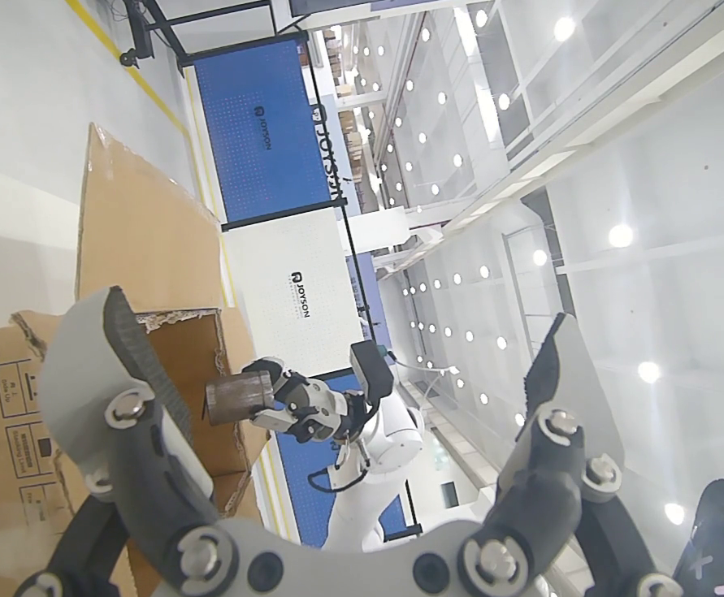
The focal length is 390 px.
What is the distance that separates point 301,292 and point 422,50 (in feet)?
16.666

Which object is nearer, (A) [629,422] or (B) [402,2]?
(B) [402,2]

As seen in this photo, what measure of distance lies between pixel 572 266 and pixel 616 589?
19.112 ft

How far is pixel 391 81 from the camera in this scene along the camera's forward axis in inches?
250.85

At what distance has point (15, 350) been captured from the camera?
0.749ft

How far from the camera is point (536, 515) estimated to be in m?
0.064

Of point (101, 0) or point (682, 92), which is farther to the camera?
point (682, 92)

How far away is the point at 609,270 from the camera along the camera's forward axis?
476.7cm

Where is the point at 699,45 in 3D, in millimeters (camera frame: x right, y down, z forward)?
(3325, -2488, 3616)

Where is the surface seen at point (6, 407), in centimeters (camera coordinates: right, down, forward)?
(-22.2, 6.8, 22.6)

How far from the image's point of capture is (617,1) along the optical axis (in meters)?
3.940

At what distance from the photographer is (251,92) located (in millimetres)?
3167

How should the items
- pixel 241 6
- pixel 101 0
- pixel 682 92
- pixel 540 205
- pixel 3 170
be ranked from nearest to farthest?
pixel 3 170
pixel 101 0
pixel 241 6
pixel 682 92
pixel 540 205

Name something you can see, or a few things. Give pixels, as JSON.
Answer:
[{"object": "cylinder", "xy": [238, 398]}]

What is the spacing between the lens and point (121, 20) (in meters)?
2.180

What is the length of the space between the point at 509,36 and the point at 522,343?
4.361 meters

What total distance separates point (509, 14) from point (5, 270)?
5.830 metres

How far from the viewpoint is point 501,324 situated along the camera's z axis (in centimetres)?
661.3
